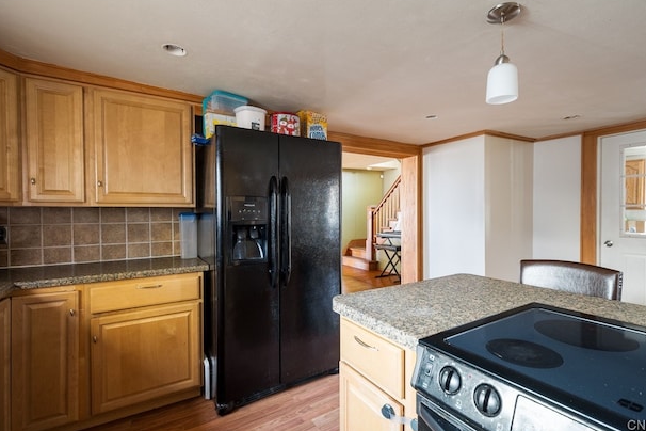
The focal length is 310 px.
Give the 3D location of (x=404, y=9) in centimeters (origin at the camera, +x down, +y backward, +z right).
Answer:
(-86, -129, 34)

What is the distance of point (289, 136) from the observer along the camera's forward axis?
212 centimetres

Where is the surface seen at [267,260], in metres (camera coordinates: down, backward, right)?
(0.29, -2.07, -0.36)

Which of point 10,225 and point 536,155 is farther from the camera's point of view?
point 536,155

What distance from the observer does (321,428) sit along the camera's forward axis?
1.86 metres

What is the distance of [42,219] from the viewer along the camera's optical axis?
207 cm

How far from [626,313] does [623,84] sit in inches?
73.1

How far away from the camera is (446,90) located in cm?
218

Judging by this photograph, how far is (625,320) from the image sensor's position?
102 cm

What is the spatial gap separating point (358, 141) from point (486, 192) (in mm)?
1483

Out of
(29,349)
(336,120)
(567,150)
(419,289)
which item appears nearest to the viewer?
(419,289)

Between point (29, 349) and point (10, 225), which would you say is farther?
point (10, 225)

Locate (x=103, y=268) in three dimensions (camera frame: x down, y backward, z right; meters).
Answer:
(0.33, -1.99, -1.36)

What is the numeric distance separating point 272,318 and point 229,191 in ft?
2.87

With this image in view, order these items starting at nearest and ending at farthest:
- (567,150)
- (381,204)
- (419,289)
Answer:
(419,289), (567,150), (381,204)

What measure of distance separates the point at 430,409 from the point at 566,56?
76.1 inches

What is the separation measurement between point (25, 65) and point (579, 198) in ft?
15.8

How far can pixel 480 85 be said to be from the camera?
82.6 inches

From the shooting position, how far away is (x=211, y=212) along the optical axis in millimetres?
1999

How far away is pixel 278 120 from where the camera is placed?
2316 millimetres

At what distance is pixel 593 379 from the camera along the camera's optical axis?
2.18ft

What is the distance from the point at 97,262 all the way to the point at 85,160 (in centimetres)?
70

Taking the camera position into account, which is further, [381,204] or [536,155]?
[381,204]
